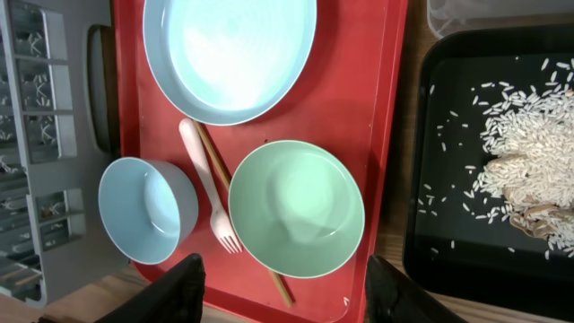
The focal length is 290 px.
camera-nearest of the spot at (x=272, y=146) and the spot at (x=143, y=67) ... spot at (x=272, y=146)
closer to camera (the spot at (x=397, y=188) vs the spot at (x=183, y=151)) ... spot at (x=397, y=188)
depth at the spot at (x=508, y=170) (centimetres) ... 21.5
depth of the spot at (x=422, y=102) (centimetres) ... 22.5
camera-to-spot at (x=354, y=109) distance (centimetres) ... 25.5
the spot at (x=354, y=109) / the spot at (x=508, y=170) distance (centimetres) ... 12.5
